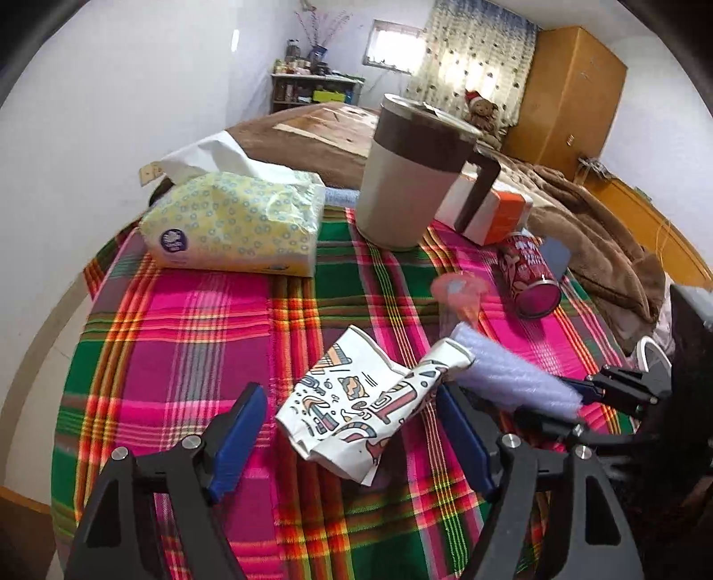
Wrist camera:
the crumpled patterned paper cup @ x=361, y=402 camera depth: 12.0cm
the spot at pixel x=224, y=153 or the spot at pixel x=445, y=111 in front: the spot at pixel x=224, y=153
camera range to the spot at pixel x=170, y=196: 15.4cm
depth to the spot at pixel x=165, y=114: 77.2cm
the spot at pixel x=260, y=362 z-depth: 15.0cm
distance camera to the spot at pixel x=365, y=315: 19.2cm
